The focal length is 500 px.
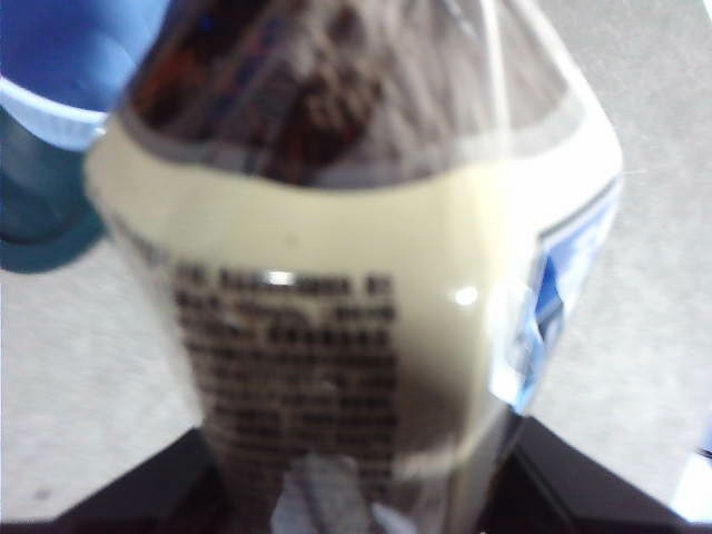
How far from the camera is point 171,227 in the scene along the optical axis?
0.073 metres

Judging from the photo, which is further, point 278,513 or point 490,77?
point 490,77

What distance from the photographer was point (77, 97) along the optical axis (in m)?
0.216

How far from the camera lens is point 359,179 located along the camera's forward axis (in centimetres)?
9.0

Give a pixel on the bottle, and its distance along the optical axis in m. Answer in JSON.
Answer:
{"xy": [357, 278], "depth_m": 0.047}

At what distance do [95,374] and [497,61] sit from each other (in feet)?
0.863

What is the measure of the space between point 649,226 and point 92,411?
481 millimetres

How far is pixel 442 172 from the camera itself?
0.136m

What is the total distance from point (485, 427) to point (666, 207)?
0.510 m

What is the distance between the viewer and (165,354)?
0.248 meters

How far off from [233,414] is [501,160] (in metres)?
0.187

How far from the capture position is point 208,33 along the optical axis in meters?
0.141

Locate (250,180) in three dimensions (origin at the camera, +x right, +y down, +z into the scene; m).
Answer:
(-0.017, -0.012, 0.073)

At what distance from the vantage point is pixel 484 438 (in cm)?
8.2

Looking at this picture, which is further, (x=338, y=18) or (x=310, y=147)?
(x=338, y=18)

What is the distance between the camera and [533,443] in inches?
3.36

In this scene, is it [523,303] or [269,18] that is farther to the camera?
[523,303]

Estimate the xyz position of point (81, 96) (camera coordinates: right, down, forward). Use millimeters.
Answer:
(-122, -73, 217)
